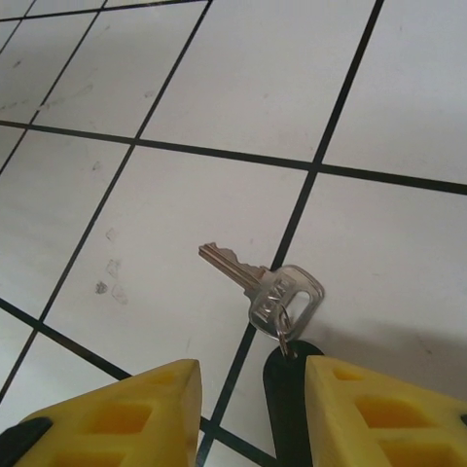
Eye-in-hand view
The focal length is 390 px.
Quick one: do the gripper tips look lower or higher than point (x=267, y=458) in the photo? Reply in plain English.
In the photo, the gripper tips appear higher than point (x=267, y=458).
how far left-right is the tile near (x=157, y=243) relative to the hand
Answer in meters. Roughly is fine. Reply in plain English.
The sideways correction needed to align the end effector with the tile near (x=157, y=243) is 0.04 meters to the left.
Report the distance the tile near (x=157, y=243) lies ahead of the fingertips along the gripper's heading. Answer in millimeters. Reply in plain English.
For the fingertips to be even with the tile near (x=157, y=243), the arm must advance 78 millimeters.
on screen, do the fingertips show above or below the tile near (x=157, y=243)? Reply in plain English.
The fingertips appear below the tile near (x=157, y=243) in the image.
